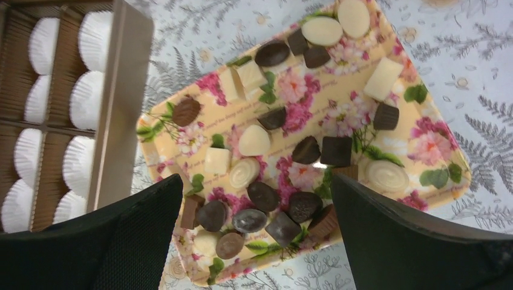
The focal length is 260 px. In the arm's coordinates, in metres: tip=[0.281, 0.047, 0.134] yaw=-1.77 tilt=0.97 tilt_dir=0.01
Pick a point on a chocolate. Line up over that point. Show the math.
Chocolate: at (307, 151)
Where the gripper would land: (294, 173)
Gap right in the picture: about 0.015 m
Gap up in the picture: about 0.021 m
Picture right, in the arm's axes = (cos(yaw), sin(yaw)) = (cos(-1.77), sin(-1.77)) = (-0.198, -0.980)
Picture up, in the arm's axes = (-sin(yaw), cos(yaw)) = (0.980, -0.198)
Move = gap right * picture right + gap up * picture up = 0.015 * (-0.198, -0.980) + 0.021 * (0.980, -0.198) = (0.018, -0.019) m
Target = tip + move = (0.281, 0.047) + (0.018, -0.019) = (0.299, 0.028) m
Distance to move = sqrt(0.018^2 + (-0.019)^2) = 0.026 m
Already lined up (within 0.02 m)? 0.026 >= 0.02, so no
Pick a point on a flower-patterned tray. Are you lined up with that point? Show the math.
Flower-patterned tray: at (330, 110)
Where the gripper would land: (294, 173)
Gap right in the picture: about 0.036 m
Gap up in the picture: about 0.063 m
Picture right, in the arm's axes = (cos(yaw), sin(yaw)) = (cos(-1.77), sin(-1.77)) = (-0.198, -0.980)
Picture up, in the arm's axes = (-sin(yaw), cos(yaw)) = (0.980, -0.198)
Move = gap right * picture right + gap up * picture up = 0.036 * (-0.198, -0.980) + 0.063 * (0.980, -0.198) = (0.055, -0.048) m
Target = tip + move = (0.281, 0.047) + (0.055, -0.048) = (0.336, -0.001) m
Distance to move = sqrt(0.055^2 + (-0.048)^2) = 0.073 m
Lined up (within 0.02 m)? 0.073 >= 0.02, so no
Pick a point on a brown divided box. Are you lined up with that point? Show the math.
Brown divided box: at (22, 12)
Where the gripper would land: (294, 173)
Gap right in the picture: about -0.372 m
Gap up in the picture: about 0.222 m
Picture right, in the arm's axes = (cos(yaw), sin(yaw)) = (cos(-1.77), sin(-1.77)) = (-0.198, -0.980)
Picture up, in the arm's axes = (-sin(yaw), cos(yaw)) = (0.980, -0.198)
Move = gap right * picture right + gap up * picture up = -0.372 * (-0.198, -0.980) + 0.222 * (0.980, -0.198) = (0.291, 0.321) m
Target = tip + move = (0.281, 0.047) + (0.291, 0.321) = (0.572, 0.368) m
Distance to move = sqrt(0.291^2 + 0.321^2) = 0.433 m
Lined up (within 0.02 m)? 0.433 >= 0.02, so no
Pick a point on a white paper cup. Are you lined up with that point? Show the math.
White paper cup: at (43, 35)
Where the gripper would land: (294, 173)
Gap right in the picture: about -0.343 m
Gap up in the picture: about 0.189 m
Picture right, in the arm's axes = (cos(yaw), sin(yaw)) = (cos(-1.77), sin(-1.77)) = (-0.198, -0.980)
Picture up, in the arm's axes = (-sin(yaw), cos(yaw)) = (0.980, -0.198)
Move = gap right * picture right + gap up * picture up = -0.343 * (-0.198, -0.980) + 0.189 * (0.980, -0.198) = (0.253, 0.299) m
Target = tip + move = (0.281, 0.047) + (0.253, 0.299) = (0.534, 0.346) m
Distance to move = sqrt(0.253^2 + 0.299^2) = 0.392 m
Lined up (within 0.02 m)? 0.392 >= 0.02, so no
